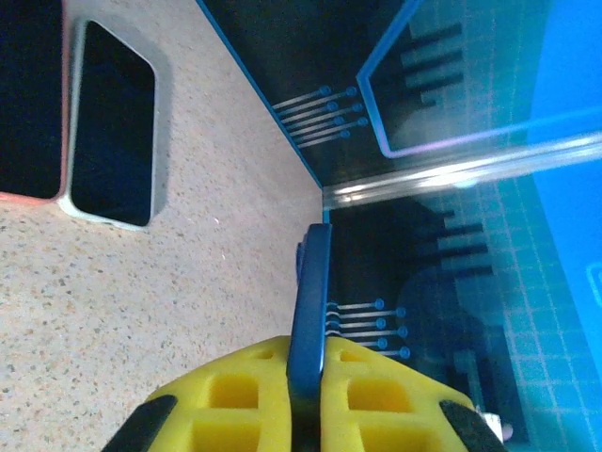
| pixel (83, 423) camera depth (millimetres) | 220 |
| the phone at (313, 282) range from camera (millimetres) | 90 |
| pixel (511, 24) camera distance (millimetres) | 497 |
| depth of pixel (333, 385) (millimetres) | 67 |
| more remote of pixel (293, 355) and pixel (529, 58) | pixel (529, 58) |
